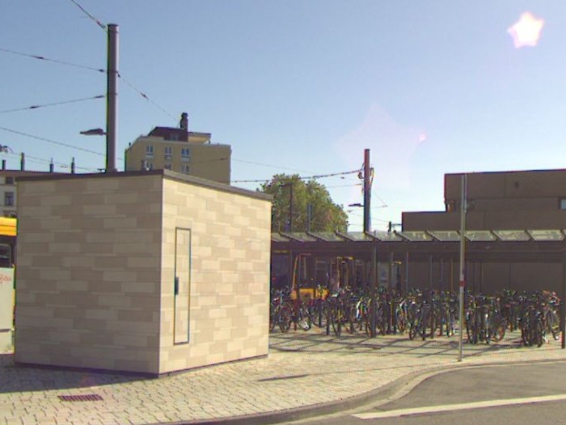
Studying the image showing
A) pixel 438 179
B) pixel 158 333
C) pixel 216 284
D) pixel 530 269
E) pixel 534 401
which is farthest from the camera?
pixel 438 179

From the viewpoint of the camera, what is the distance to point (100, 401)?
8.78 metres

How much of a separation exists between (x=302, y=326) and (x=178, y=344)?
9270 mm

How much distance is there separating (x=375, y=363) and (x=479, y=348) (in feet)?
13.0

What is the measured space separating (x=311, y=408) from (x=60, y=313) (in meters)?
4.89

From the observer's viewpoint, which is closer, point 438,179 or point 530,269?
point 530,269

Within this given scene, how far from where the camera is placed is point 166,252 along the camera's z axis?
37.9ft

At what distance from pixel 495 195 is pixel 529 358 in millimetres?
33842

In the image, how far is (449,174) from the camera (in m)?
47.9

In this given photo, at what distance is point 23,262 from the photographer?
40.5 feet

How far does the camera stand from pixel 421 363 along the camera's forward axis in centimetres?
1272

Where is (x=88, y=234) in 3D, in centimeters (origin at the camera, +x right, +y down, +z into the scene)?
(-292, 32, 1186)

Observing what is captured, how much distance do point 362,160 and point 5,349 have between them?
24.7 m

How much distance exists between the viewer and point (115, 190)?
11.7 m

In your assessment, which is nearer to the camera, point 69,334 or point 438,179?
point 69,334

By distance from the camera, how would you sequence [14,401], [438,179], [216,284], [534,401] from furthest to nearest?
1. [438,179]
2. [216,284]
3. [534,401]
4. [14,401]

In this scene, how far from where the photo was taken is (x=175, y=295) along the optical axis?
11.8m

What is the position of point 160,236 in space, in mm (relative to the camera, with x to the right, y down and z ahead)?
(-1773, 340, 11486)

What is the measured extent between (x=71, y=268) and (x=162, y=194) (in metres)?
1.82

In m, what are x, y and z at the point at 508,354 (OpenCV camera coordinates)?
(4.05, 2.46, 14.28)

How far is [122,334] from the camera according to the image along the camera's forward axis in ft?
37.7

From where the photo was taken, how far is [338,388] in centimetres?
974
